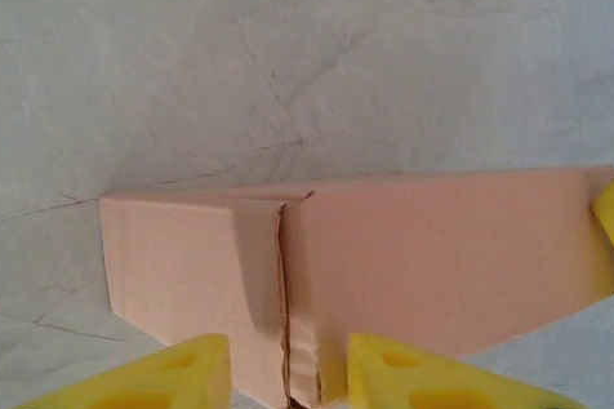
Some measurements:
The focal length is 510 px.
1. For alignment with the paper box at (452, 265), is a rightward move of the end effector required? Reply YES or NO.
YES
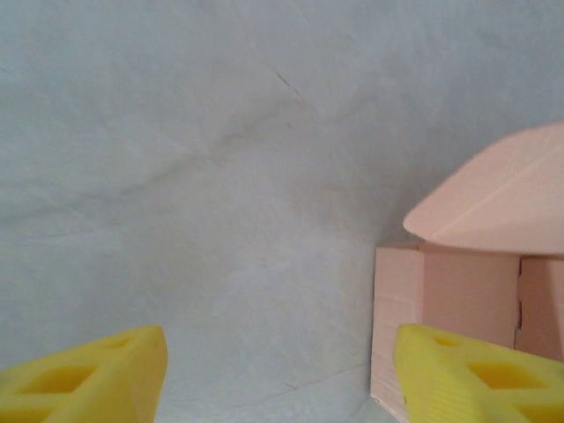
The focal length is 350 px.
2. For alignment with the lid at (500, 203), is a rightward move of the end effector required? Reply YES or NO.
YES
